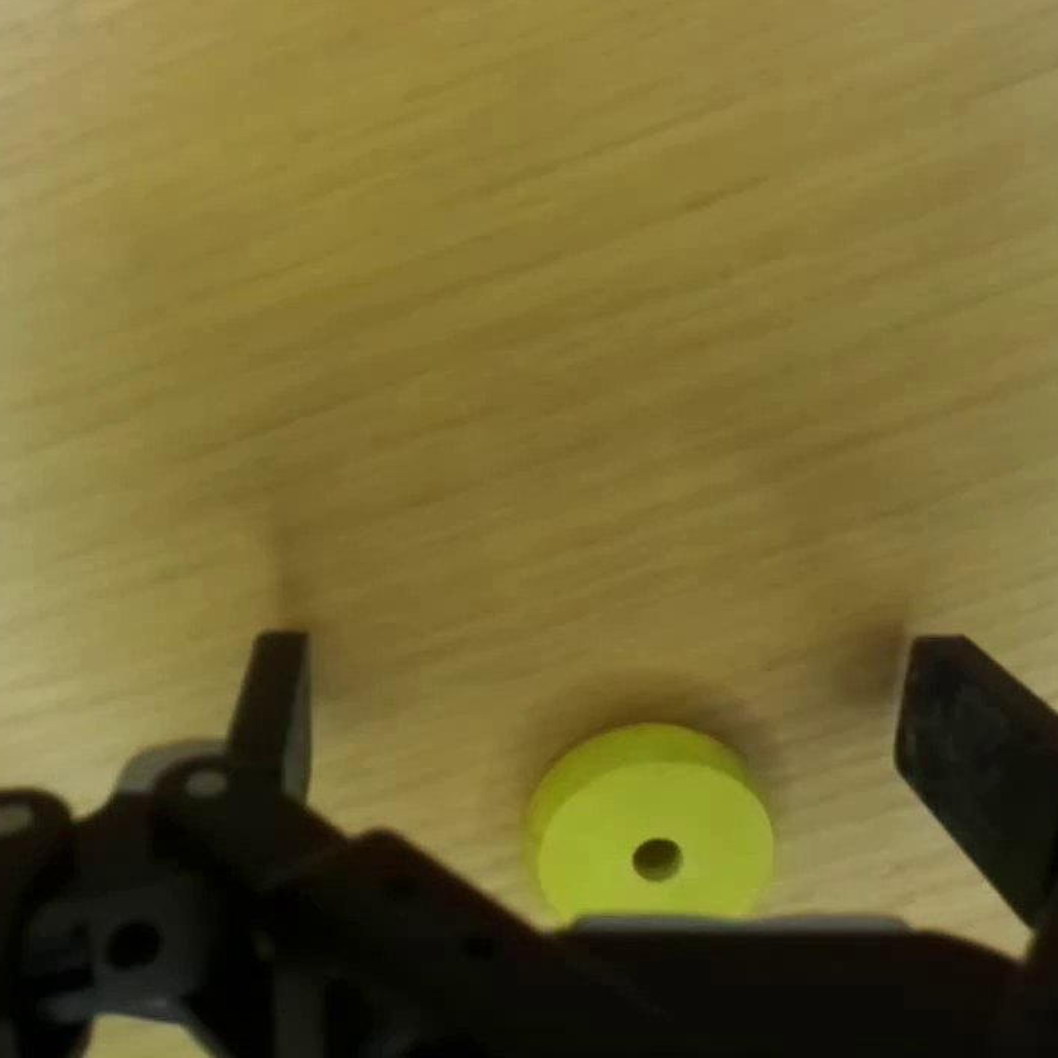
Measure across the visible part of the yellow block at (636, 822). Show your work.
Real size ≈ 3.7 cm
Opposite edges: (530, 826), (770, 817)
Apparent size = √((770 - 530)² + (826 - 817)²) = 240 px
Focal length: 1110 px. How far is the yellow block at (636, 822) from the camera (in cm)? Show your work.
Distance = focal length × real size / apparent size = 1110 × 3.7 / 240 = 17.1 cm
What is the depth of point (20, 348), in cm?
15.3
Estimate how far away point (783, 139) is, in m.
0.142
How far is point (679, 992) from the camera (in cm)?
8.8
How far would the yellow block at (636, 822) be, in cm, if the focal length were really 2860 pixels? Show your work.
Distance = focal length × real size / apparent size = 2860 × 3.7 / 240 = 44.1 cm
